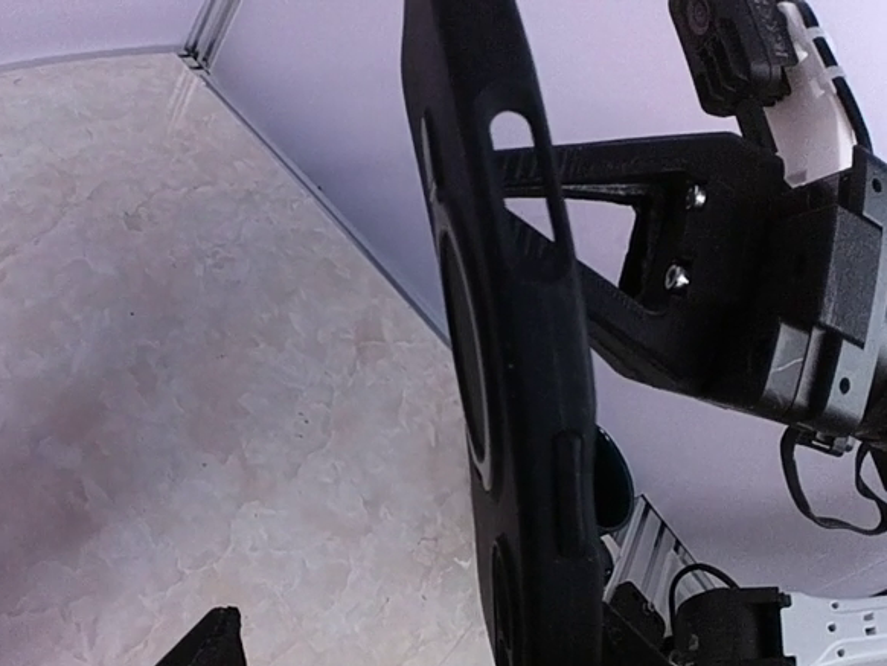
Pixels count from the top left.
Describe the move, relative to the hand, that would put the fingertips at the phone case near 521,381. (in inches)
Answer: The fingertips need to go 0.5 inches to the right, 2.2 inches up and 0.2 inches back.
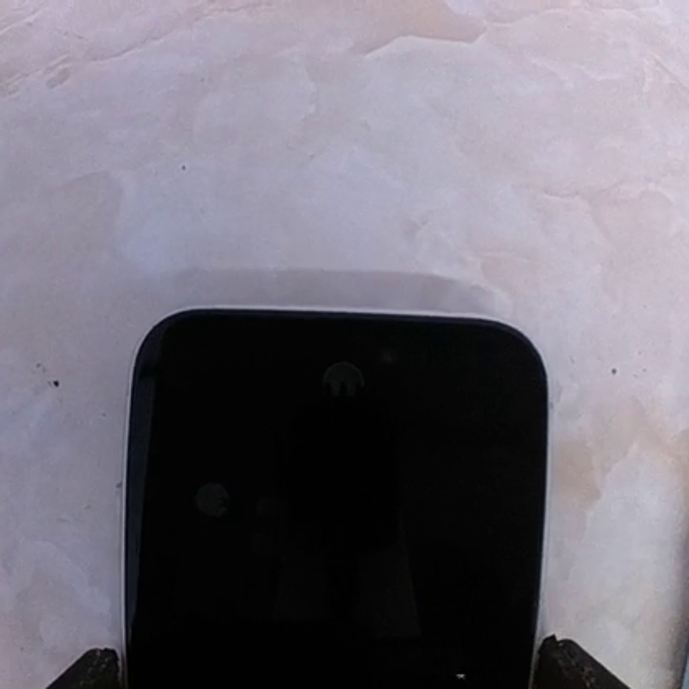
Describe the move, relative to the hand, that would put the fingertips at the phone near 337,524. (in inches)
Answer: The fingertips need to go 0.0 inches to the right, 1.1 inches up and 0.4 inches forward.
